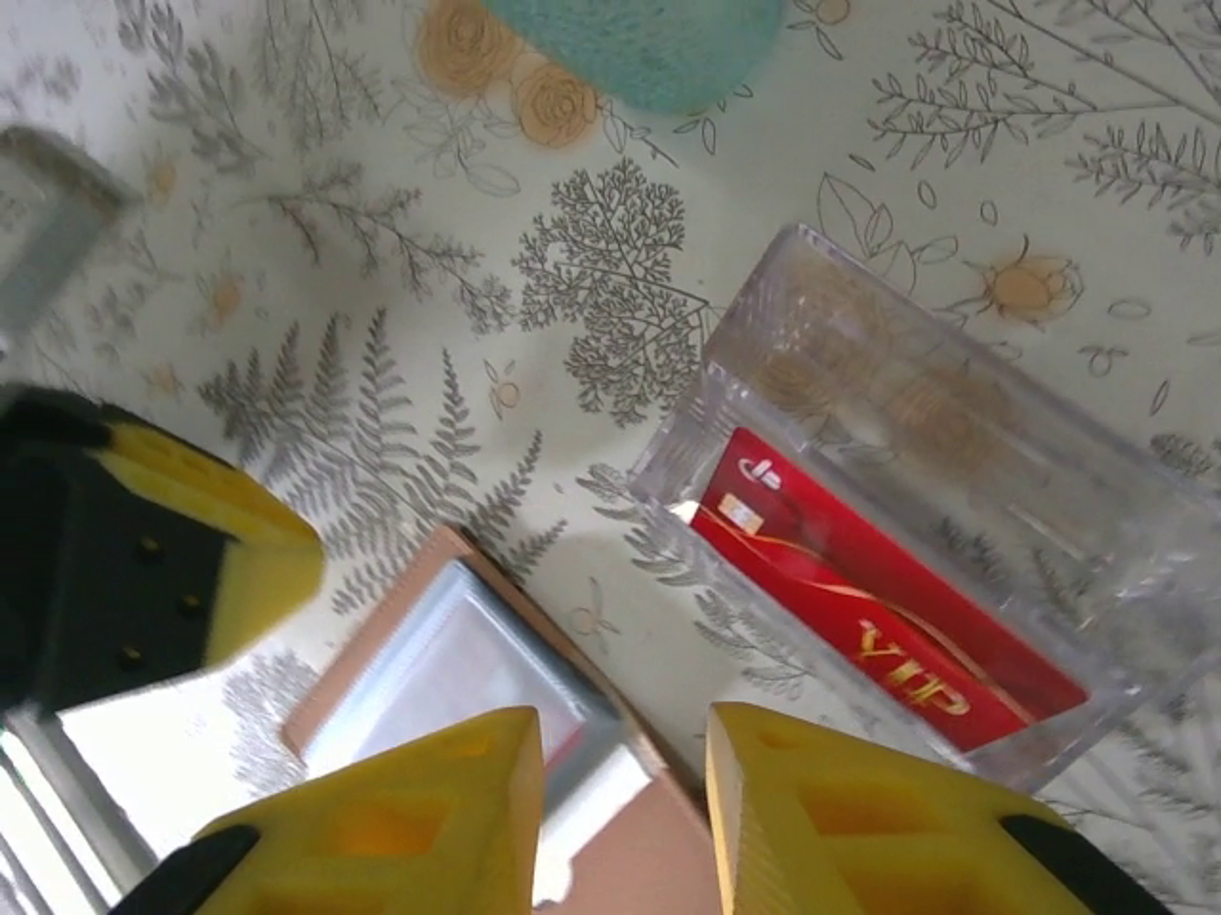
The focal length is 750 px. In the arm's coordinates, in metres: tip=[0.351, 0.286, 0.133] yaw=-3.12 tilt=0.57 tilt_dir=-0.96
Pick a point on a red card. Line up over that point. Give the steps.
Red card: pixel (869, 639)
Where the gripper would land: (764, 594)
Offset right in the picture ≈ 0.028 m
Offset up in the picture ≈ -0.006 m
Picture right, in the arm's axes = (cos(yaw), sin(yaw)) = (cos(-3.12), sin(-3.12)) = (-1.000, -0.022)
Picture up, in the arm's axes = (-sin(yaw), cos(yaw)) = (0.022, -1.000)
Move = offset right × picture right + offset up × picture up = 0.028 × (-1.000, -0.022) + (-0.006) × (0.022, -1.000) = (-0.028, 0.005) m
Goal = tip + move = (0.351, 0.286) + (-0.028, 0.005) = (0.323, 0.291) m
Length of the move = √((-0.028)² + 0.005²) = 0.028 m
Lined up before moving (within 0.02 m)? 0.028 ≥ 0.02, so no
